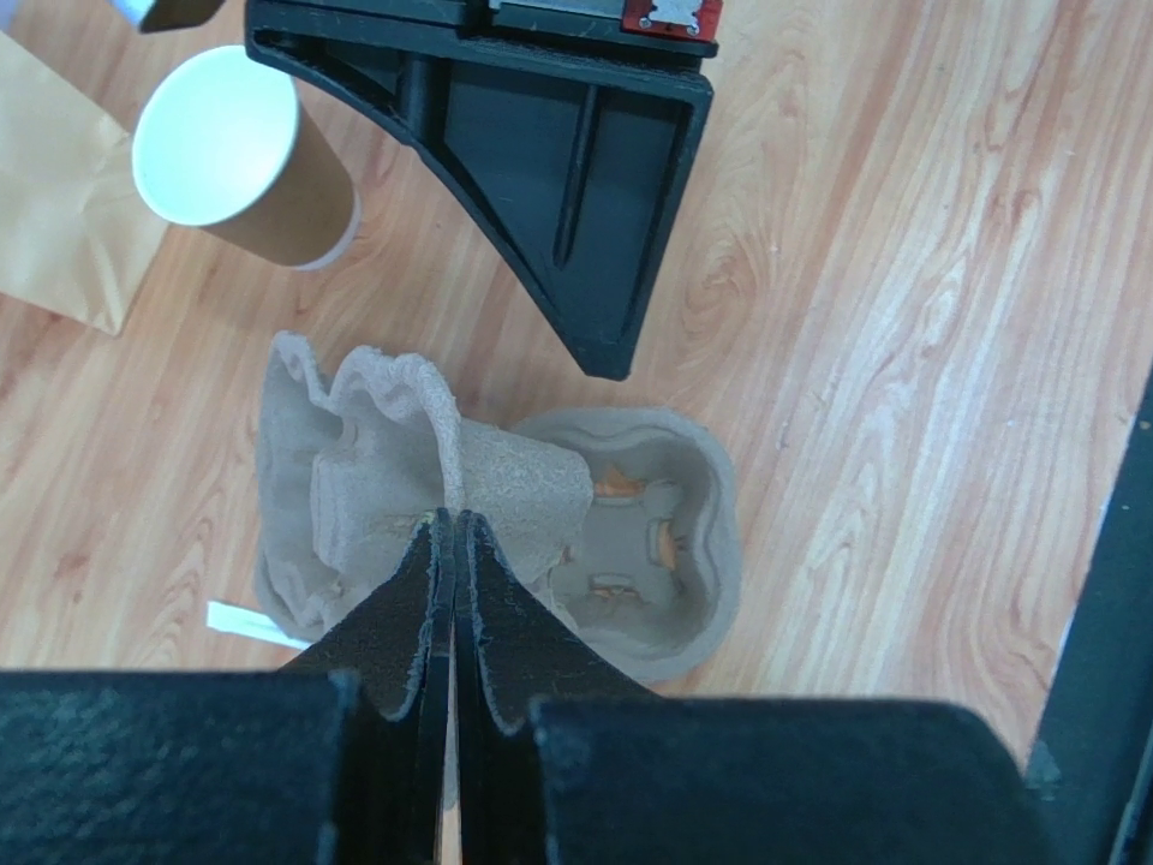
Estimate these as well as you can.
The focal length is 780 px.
(1) Give me the direct distance from the inner cup @ (x=217, y=124) to the outer cup @ (x=239, y=172). Use centimetres. Answer in JSON.
Solution: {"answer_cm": 3.1}
(2) What is the depth value of the inner cup @ (x=217, y=124) in centimetres? Answer in JSON.
Solution: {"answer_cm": 35.8}
(3) Jaw opening for the outer cup @ (x=239, y=172) in centimetres? Answer in JSON.
Solution: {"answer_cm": 7.1}
